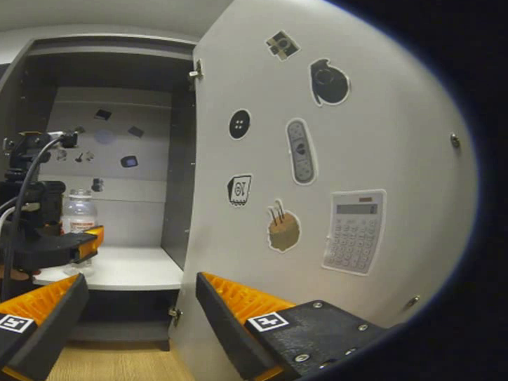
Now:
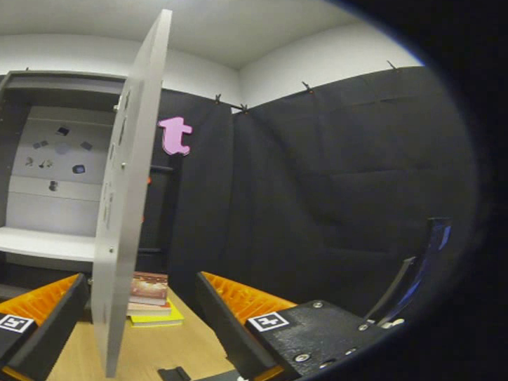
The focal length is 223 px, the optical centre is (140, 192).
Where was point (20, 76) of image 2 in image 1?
[45, 43]
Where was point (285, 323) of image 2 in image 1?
on the gripper
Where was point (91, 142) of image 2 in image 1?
[141, 126]
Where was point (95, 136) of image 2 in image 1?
[145, 120]
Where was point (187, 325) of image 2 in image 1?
hidden
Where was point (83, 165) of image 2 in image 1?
[135, 156]
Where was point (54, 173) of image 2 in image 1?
[97, 168]
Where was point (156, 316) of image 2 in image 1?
hidden
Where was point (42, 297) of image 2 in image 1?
on the gripper
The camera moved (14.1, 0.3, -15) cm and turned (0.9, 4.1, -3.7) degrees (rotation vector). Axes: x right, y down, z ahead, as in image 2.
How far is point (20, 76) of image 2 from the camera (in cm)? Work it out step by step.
In image 1: (45, 43)
Lens distortion: too large to triangulate
Depth by eye ≈ 47.7 cm
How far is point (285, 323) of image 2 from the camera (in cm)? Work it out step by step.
In image 1: it moves with the camera, so can't triangulate
Depth by eye ≈ 6.1 cm
